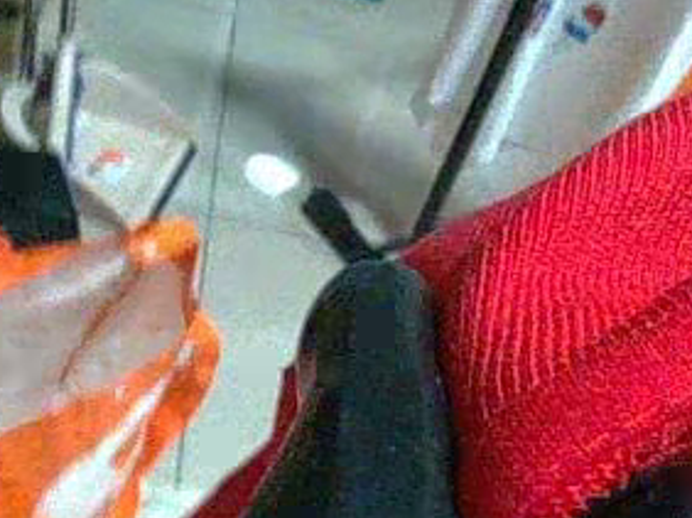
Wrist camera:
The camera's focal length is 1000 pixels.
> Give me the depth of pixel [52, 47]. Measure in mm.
around 1236 mm
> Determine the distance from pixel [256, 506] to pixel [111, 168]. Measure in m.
around 1.231 m
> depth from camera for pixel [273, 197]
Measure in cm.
around 131.9 cm
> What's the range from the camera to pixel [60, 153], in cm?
around 112.9 cm
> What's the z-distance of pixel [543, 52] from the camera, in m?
around 1.087 m
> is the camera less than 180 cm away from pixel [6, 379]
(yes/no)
yes
